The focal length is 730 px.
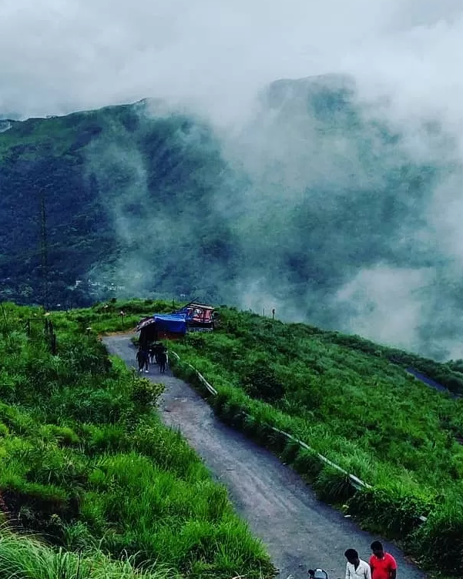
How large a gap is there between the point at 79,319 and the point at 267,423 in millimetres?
29123

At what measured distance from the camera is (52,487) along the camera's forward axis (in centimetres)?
1196

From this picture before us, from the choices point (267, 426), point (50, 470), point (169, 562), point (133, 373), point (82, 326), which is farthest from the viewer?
point (82, 326)

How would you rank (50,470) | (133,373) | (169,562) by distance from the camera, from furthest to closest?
(133,373) > (50,470) > (169,562)

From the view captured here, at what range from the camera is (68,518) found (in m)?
11.5

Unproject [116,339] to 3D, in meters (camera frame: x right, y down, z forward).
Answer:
(-6.54, 2.93, 42.74)

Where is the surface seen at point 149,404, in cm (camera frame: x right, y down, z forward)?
(-241, 348, 2208)

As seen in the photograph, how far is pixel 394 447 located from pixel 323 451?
15.8ft

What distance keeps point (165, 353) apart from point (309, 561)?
19362 millimetres

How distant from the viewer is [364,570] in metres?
10.6

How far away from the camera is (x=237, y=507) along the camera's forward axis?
16.0 metres

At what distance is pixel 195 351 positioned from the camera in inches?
1390

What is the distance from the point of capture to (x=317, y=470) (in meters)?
17.9

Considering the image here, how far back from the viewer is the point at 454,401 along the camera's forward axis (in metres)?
41.1

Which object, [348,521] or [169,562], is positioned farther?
[348,521]

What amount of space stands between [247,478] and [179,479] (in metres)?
3.75

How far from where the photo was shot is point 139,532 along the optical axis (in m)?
11.5

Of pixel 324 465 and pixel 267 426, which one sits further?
pixel 267 426

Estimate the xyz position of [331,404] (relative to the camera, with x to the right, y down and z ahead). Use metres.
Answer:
(3.68, 4.26, 26.49)

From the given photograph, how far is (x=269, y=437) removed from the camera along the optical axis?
21.2m

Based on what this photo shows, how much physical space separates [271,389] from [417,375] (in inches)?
1147

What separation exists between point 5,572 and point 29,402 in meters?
10.9

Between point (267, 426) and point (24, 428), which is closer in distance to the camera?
point (24, 428)
